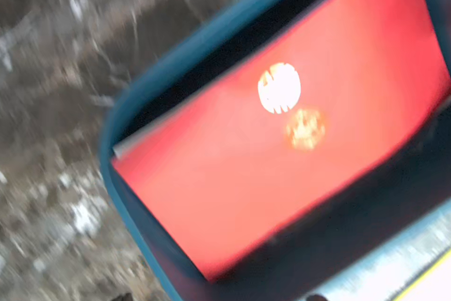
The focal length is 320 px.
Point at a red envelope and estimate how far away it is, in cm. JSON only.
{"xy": [325, 103], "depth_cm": 21.0}
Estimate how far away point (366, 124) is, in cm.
21.9
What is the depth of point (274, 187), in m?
0.224
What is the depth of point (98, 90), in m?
0.276
